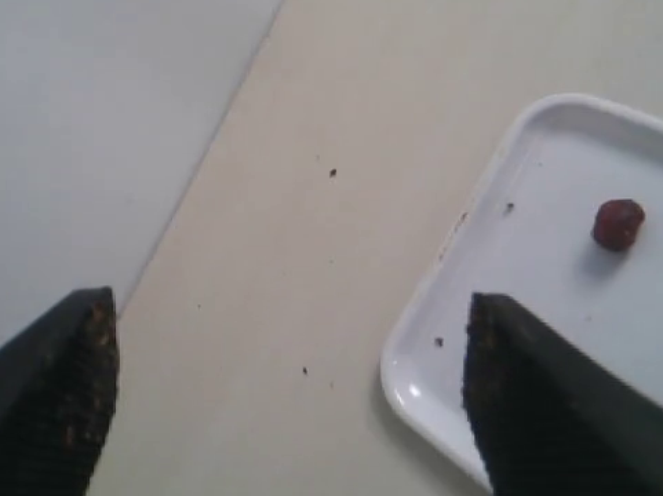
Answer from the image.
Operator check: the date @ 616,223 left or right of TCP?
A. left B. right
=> B.
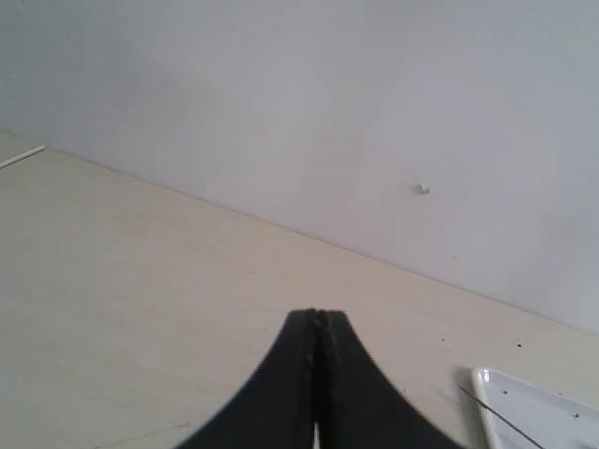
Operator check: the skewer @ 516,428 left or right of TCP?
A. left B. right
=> B.
